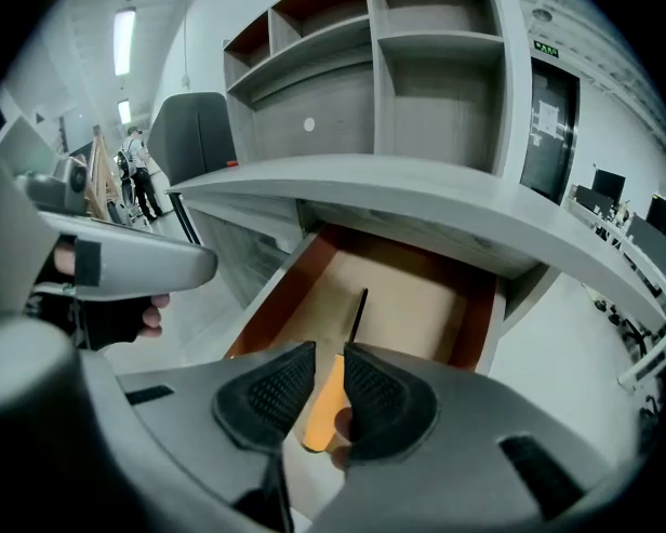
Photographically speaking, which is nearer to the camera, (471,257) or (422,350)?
(471,257)

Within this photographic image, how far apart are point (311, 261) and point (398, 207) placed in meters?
0.13

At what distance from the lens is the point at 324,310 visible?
18.3 centimetres

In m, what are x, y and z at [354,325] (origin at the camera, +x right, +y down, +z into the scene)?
(0.022, 0.061, 0.161)

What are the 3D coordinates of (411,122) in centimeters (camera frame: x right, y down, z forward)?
(20.4, -37.1, 31.5)

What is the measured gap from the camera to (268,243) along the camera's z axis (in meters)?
0.83

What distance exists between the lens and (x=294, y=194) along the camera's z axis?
89mm

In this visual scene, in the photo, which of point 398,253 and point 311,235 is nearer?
point 311,235

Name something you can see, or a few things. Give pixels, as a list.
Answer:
- single orange-handled screwdriver (332,387)

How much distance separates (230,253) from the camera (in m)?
0.69

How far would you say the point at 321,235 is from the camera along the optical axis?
7.08 inches

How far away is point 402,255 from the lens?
7.90 inches

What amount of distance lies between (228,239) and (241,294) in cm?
31.9

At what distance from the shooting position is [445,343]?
0.446 feet

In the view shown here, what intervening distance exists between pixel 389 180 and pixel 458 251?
87mm

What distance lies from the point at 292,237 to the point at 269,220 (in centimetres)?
4.0

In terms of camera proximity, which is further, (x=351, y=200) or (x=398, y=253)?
(x=398, y=253)

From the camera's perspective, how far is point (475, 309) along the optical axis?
0.413 feet
